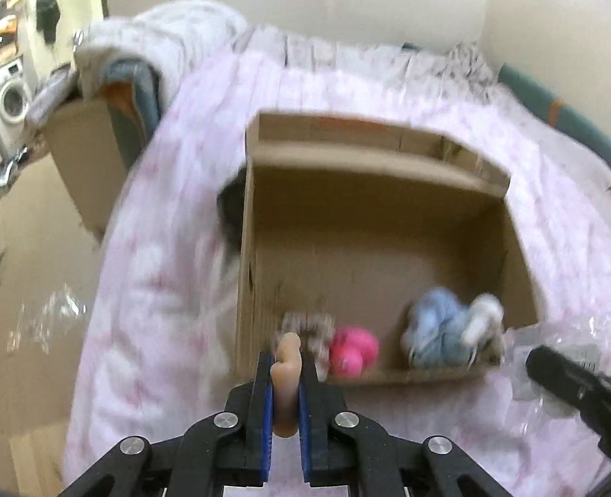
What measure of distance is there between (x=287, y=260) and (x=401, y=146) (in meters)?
0.260

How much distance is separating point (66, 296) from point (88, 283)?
0.319ft

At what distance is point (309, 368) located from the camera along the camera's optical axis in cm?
10.6

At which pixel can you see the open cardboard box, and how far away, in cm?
[366,175], 27.7 cm

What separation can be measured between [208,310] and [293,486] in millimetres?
198

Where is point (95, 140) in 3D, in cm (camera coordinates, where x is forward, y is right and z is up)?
(62.8, -54.1, 30.2)

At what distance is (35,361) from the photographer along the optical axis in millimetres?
639

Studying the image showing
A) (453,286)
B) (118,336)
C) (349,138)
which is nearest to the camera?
(118,336)

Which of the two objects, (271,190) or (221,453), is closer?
(221,453)

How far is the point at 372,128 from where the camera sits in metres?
0.423

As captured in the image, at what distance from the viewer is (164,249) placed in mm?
333

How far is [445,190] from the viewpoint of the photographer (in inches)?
11.50

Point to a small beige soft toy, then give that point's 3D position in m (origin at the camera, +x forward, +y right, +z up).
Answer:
(287, 368), at (0.100, -0.006, -0.041)

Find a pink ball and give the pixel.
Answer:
[354, 347]

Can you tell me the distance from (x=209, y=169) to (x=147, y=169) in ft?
0.328

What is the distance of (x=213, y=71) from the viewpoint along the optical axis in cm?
61.8

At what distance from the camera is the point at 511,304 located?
0.270 metres

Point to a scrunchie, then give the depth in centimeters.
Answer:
[307, 327], 28.9 centimeters

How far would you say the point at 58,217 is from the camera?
3.511 feet

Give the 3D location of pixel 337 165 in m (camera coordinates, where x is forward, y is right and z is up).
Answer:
(0.270, 0.030, 0.075)

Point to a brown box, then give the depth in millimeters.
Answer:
[89, 161], 678 millimeters

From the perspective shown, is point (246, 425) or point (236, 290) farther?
point (236, 290)
